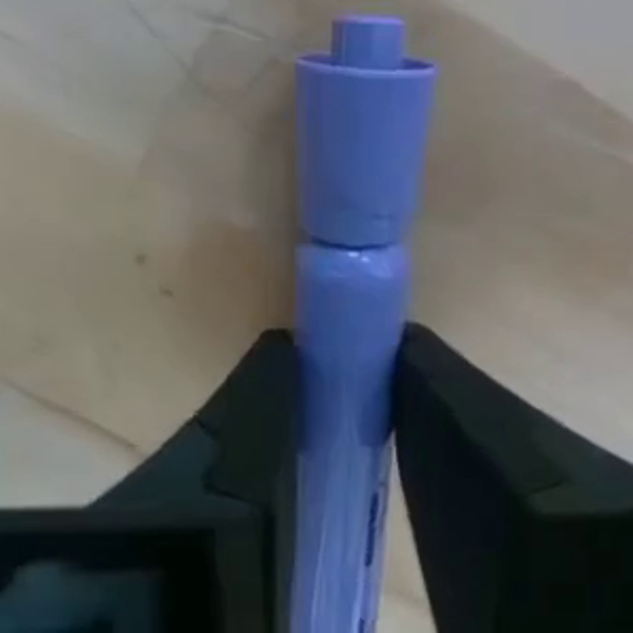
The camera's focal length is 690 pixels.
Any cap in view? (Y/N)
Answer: Y
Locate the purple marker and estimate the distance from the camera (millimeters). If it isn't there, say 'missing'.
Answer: (358, 189), 89 millimeters
